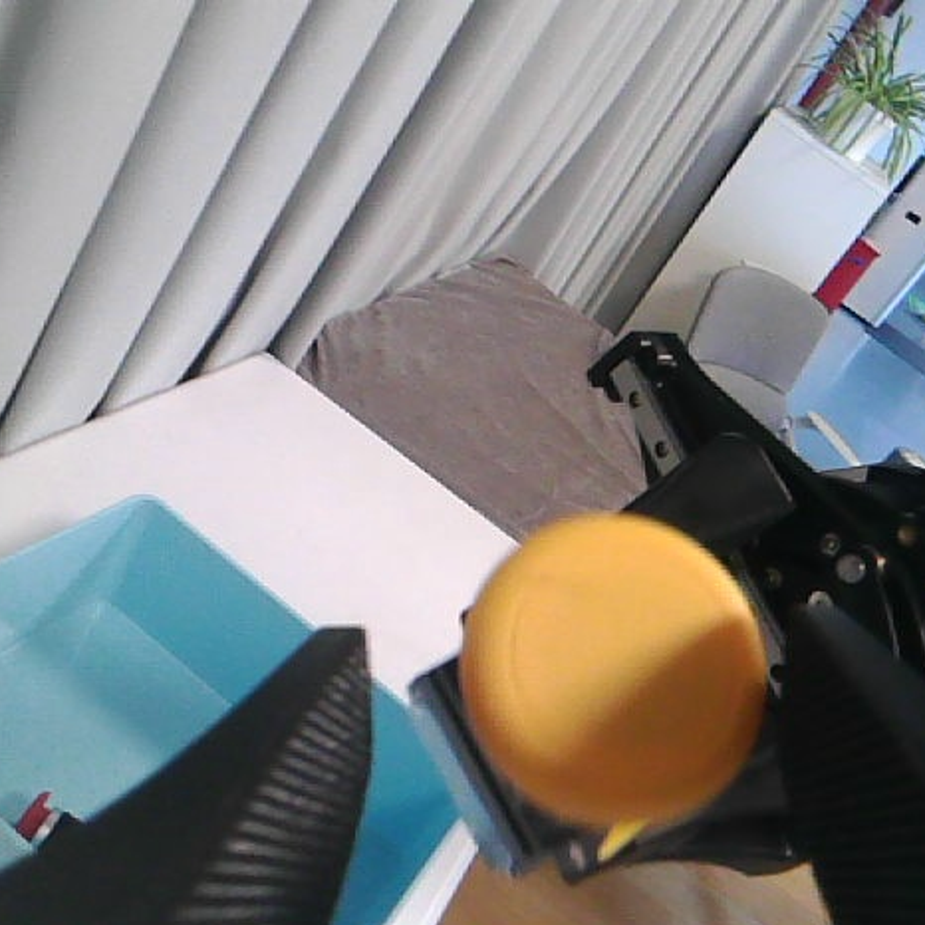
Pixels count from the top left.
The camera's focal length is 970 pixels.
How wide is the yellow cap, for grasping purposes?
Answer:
About 3.7 cm.
